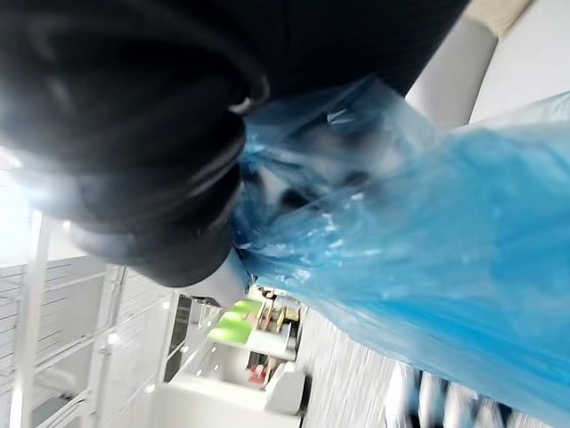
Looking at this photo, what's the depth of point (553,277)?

The depth is 8.6 centimetres.

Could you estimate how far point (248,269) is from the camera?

Estimated at 11.6 centimetres.

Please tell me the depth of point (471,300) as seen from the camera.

Close to 9.4 centimetres.

